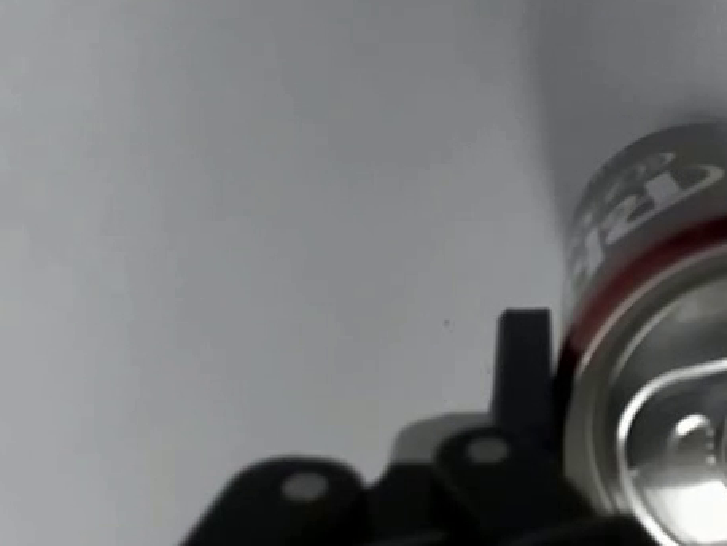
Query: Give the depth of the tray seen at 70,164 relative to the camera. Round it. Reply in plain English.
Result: The depth is 27 cm.
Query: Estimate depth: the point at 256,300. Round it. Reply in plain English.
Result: I'd say 28 cm.
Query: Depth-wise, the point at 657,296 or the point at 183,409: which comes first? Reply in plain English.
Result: That would be the point at 657,296.
